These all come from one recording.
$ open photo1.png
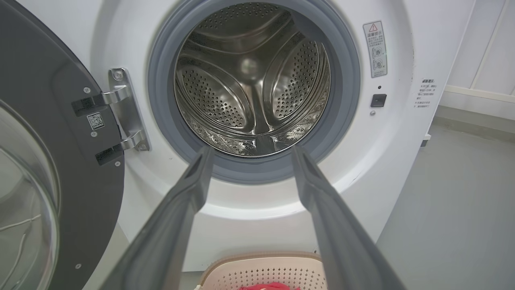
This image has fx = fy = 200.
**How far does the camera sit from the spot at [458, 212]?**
69.8 cm

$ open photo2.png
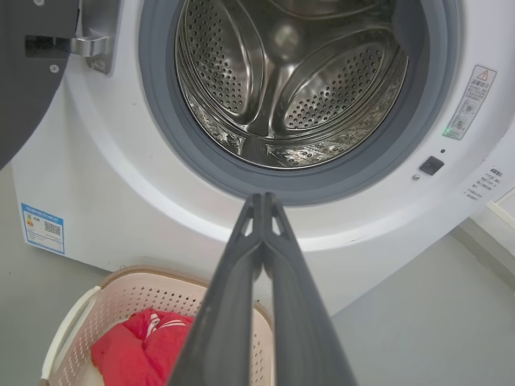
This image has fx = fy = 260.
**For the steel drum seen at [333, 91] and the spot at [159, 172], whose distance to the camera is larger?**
the steel drum seen at [333, 91]

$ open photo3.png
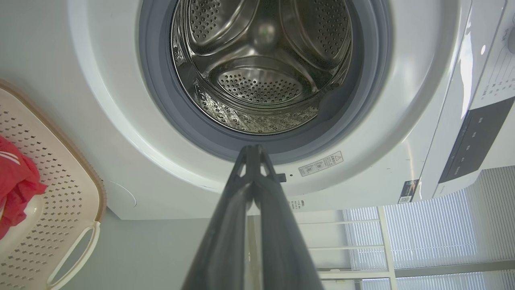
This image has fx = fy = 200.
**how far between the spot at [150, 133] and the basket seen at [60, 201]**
24.2 cm

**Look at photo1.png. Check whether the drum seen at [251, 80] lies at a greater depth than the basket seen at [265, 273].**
yes

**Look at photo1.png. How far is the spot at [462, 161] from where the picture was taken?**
98.0 cm

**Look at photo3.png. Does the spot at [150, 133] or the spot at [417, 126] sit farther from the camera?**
the spot at [150, 133]

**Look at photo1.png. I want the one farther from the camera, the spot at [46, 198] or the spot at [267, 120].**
the spot at [267, 120]

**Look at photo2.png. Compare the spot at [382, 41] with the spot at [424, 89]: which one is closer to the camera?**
the spot at [424, 89]

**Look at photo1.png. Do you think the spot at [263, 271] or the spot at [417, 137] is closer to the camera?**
the spot at [417, 137]

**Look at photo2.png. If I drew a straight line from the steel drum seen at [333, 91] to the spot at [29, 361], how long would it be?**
82.2 cm

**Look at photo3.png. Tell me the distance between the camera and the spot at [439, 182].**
34.4 cm

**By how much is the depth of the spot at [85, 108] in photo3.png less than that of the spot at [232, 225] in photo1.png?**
11.6 cm

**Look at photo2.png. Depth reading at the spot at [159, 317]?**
48.6 cm

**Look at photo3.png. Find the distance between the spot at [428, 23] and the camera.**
22.4 cm

